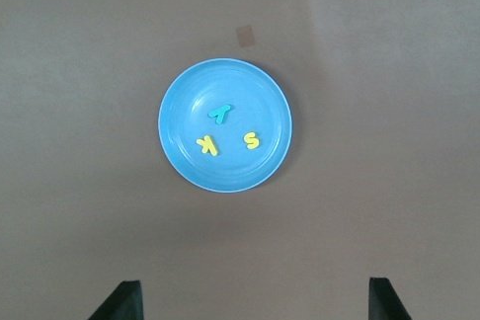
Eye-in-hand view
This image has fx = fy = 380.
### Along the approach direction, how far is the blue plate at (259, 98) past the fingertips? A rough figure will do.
42cm or so.

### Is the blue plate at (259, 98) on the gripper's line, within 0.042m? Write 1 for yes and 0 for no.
0

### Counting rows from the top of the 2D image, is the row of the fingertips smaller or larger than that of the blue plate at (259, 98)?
The row number is larger for the fingertips.

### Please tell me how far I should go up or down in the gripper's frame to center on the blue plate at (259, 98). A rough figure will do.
It's 9cm up.

